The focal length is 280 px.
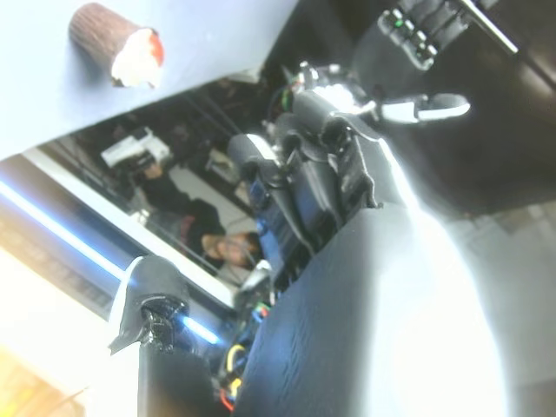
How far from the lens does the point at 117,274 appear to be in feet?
1.48
